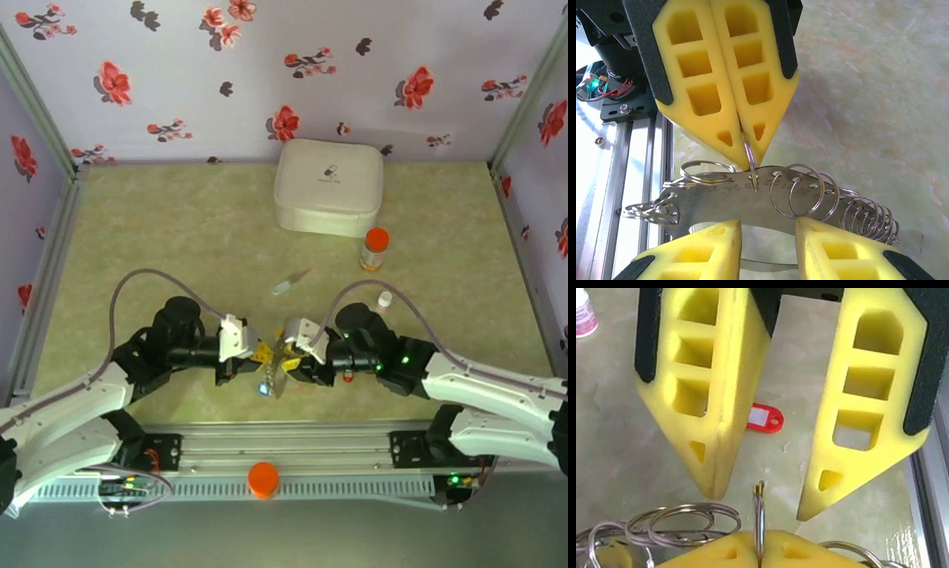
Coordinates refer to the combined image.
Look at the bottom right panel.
Distance from the jaw tips to the red key at (760, 420) along the approach axis? (Unit: metres)
Answer: 0.184
